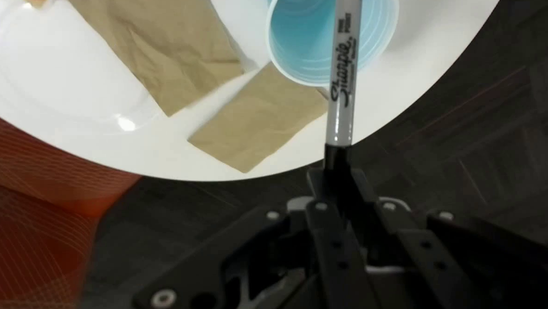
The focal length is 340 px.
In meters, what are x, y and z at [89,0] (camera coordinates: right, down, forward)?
(-0.161, -0.134, 0.297)

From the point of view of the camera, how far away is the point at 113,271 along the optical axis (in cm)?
204.6

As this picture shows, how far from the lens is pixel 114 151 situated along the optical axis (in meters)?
0.43

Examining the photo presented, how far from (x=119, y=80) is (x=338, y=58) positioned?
285mm

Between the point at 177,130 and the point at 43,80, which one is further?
the point at 177,130

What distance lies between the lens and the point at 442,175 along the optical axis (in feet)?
6.48

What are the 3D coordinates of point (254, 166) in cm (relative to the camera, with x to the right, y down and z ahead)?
(-2.9, 1.8, 49.8)

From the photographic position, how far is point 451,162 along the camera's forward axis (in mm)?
1895

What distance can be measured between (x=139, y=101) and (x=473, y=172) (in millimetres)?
2095

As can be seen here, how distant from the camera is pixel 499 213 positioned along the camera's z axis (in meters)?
2.42

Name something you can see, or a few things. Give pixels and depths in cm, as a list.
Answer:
- grey Sharpie (343, 70): 14.8 cm

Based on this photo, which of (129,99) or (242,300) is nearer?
(242,300)

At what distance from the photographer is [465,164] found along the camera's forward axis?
1932 millimetres

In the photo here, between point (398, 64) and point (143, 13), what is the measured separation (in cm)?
29.0

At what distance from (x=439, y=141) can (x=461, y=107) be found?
0.22m

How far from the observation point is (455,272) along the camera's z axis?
0.09 metres

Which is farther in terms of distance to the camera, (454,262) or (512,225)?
(512,225)

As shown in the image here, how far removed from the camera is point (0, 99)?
34.3cm
